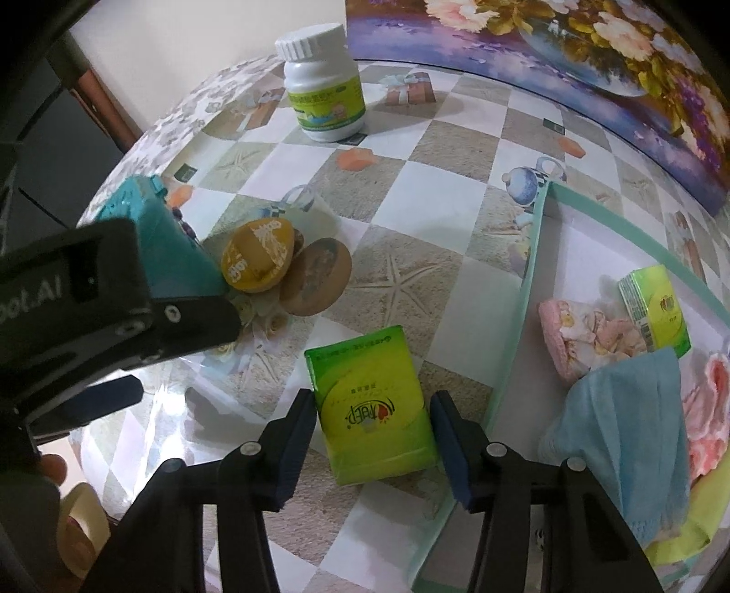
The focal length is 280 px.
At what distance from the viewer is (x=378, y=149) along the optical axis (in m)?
0.192

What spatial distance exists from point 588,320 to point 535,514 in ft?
0.349

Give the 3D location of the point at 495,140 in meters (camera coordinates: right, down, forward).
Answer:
(0.106, -0.152, 0.183)

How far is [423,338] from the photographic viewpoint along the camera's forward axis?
0.475 ft

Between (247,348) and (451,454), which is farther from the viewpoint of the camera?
(247,348)

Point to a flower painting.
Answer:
(593, 55)

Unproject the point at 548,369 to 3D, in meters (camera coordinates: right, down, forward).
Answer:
(0.095, 0.026, 0.126)

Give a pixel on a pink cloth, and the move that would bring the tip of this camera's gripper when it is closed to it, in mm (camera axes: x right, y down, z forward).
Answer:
[580, 329], offset (100, -33, -22)

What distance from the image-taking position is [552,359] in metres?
0.115

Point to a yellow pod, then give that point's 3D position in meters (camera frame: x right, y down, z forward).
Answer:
(258, 260), at (-0.065, -0.035, 0.152)

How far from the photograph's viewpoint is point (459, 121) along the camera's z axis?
195 millimetres

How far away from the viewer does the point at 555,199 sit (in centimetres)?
13.7

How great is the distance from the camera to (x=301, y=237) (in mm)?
174

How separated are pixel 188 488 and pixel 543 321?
0.521 feet

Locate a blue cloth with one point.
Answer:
(625, 424)

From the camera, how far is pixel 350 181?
18.4 centimetres

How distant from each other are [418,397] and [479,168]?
170 mm

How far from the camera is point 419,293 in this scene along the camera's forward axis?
0.500 feet

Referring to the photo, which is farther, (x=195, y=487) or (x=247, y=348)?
(x=247, y=348)

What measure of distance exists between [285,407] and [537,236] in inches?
6.32

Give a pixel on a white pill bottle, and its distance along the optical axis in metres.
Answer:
[322, 96], 0.154 metres

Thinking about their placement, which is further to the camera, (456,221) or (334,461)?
(456,221)

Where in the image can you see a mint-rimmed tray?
(525, 297)
